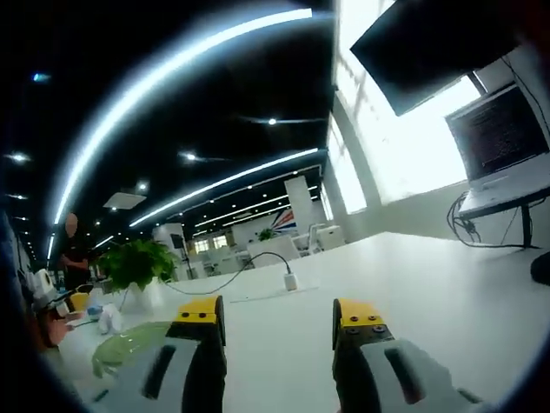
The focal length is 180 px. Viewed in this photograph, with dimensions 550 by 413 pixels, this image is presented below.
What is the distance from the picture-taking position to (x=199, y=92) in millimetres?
1956

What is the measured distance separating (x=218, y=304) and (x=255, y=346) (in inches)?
9.60

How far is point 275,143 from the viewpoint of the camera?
145.81 inches

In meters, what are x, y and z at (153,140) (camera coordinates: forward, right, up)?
(2.419, -2.029, 1.104)

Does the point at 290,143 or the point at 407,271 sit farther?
the point at 290,143

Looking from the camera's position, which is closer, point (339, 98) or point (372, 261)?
point (372, 261)

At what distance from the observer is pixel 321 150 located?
174.45 inches

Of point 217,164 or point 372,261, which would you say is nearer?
point 372,261

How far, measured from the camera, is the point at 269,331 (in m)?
0.295

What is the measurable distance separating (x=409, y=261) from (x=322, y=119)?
3424 millimetres

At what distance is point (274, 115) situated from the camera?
2855 millimetres

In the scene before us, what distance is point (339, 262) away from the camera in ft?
2.307

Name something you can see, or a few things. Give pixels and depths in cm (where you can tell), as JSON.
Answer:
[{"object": "tabletop", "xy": [432, 294], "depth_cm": 19.8}, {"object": "laptop", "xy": [501, 137]}, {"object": "white plug", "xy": [291, 281], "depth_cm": 51.9}, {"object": "person", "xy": [71, 242]}, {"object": "potted plant", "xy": [136, 259], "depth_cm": 55.2}]

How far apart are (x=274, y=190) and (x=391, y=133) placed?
174.07 inches

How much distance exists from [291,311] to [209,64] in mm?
2415

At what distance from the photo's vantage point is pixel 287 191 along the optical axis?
554.3cm

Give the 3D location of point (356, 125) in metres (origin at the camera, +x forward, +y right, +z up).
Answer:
(1.972, 0.999, 1.021)

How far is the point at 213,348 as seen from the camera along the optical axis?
5.7 cm
